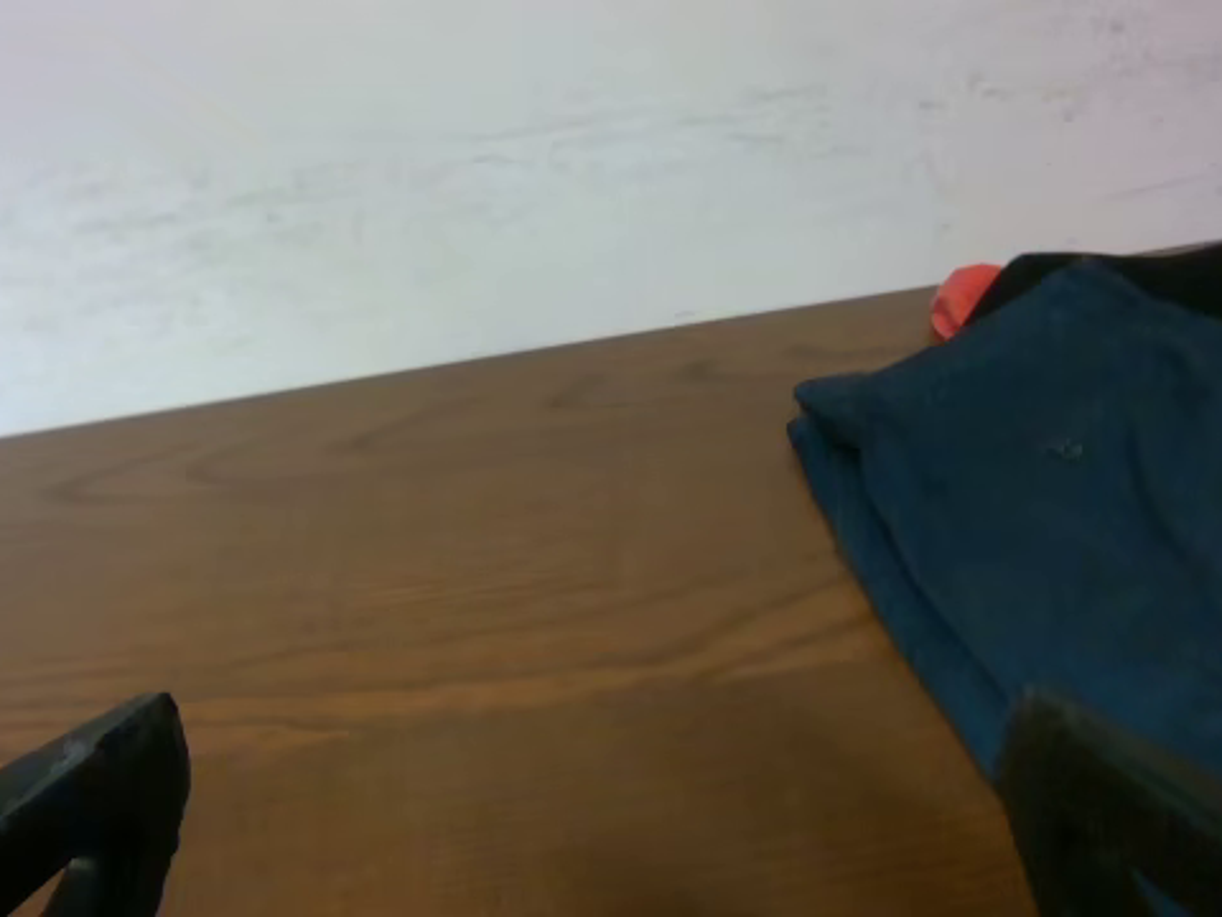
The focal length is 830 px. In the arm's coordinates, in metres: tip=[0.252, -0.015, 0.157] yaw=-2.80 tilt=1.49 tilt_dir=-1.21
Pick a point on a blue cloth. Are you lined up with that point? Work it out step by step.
Blue cloth: pixel (1111, 480)
Going straight down, the gripper lands: below the image
Offset right in the image ≈ 0.215 m
Offset up in the image ≈ 0.261 m
Image right, in the arm's axes = (cos(yaw), sin(yaw)) = (cos(-2.80), sin(-2.80)) = (-0.942, -0.335)
Image up, in the arm's axes = (-sin(yaw), cos(yaw)) = (0.335, -0.942)
Move = offset right · image right + offset up · image up = 0.215 · (-0.942, -0.335) + 0.261 · (0.335, -0.942) = (-0.115, -0.318) m
Goal = tip + move = (0.252, -0.015) + (-0.115, -0.318) = (0.137, -0.333) m
Distance to move = √((-0.115)² + (-0.318)²) = 0.338 m
Lined up (within 0.02 m)? 0.338 ≥ 0.02, so no
